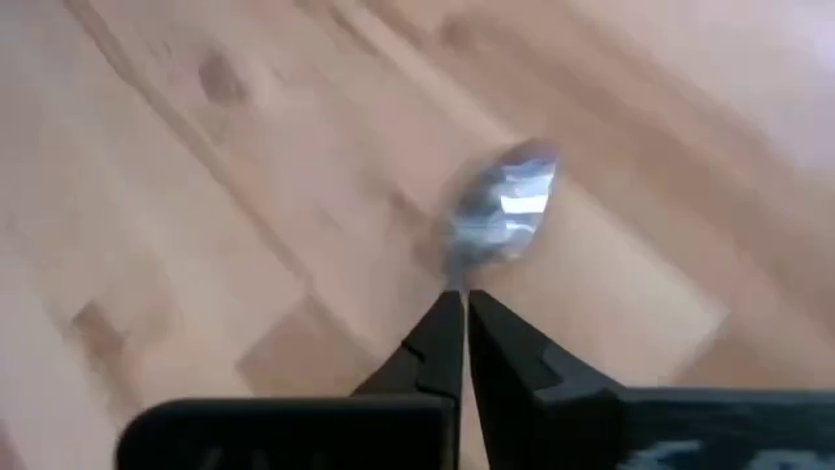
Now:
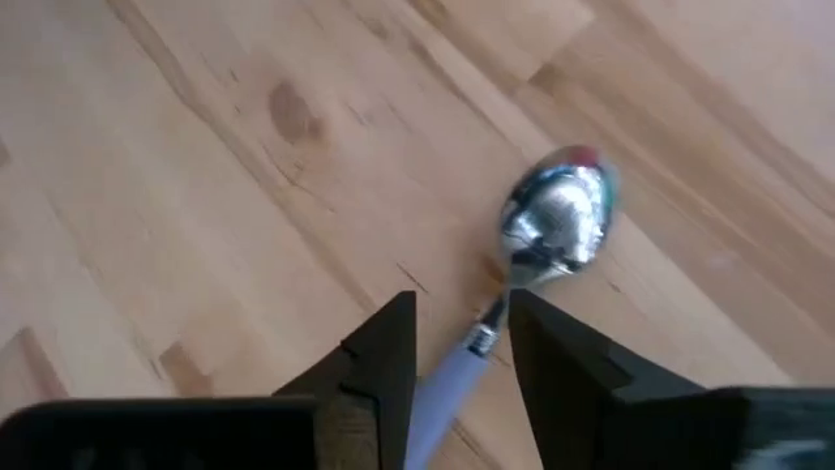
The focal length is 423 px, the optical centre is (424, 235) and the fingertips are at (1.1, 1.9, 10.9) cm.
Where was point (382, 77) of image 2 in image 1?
[304, 40]
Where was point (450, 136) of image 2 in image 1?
[367, 88]
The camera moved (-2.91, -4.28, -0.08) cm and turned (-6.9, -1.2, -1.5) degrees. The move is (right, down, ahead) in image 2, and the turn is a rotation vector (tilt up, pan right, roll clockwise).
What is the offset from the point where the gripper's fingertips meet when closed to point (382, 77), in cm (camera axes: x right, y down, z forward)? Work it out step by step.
Same point in image 1: (304, 40)
Lens distortion: small
With the camera's turn undone = (304, 40) rotated by (6.9, 1.2, 1.5) degrees = (312, -28)
Disparity in y = -28 − 77 = -105 px
Pixels from centre = -28 − 235 = -263 px
Depth = (focal length × move down − pixels from centre × move ahead) / disparity = (423 × (-4.28) − (-263) × (-0.08)) / (-105) = (-1810.44 − 21.04) / (-105) = -1831.48 / (-105) = 17.4 cm
Right of the camera = (x − centre x) × depth / focal length = (382 − 424) × 17.4 / 423 = -1.7 cm
Down from the camera = (y − centre y) × depth / focal length = (77 − 235) × 17.4 / 423 = -6.5 cm
From the fingertips = (right, down, depth) − fingertips = (-1.7, -6.5, 17.4) − (1.1, 1.9, 10.9) = (-2.8, -8.4, 6.5) cm
Would the fingertips close on that exact spot? no
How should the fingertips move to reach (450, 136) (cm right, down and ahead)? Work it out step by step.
Same point in image 1: (367, 88)
Lens distortion: small
With the camera's turn undone = (367, 88) rotated by (6.9, 1.2, 1.5) degrees = (378, 27)
Disparity in y = 27 − 136 = -109 px
Pixels from centre = 27 − 235 = -208 px
Depth = (focal length × move down − pixels from centre × move ahead) / disparity = (423 × (-4.28) − (-208) × (-0.08)) / (-109) = (-1810.44 − 16.64) / (-109) = -1827.08 / (-109) = 16.8 cm
Right of the camera = (x − centre x) × depth / focal length = (450 − 424) × 16.8 / 423 = 1.0 cm
Down from the camera = (y − centre y) × depth / focal length = (136 − 235) × 16.8 / 423 = -3.9 cm
From the fingertips = (right, down, depth) − fingertips = (1.0, -3.9, 16.8) − (1.1, 1.9, 10.9) = (-0.1, -5.8, 5.9) cm
Would the fingertips close on that exact spot? no
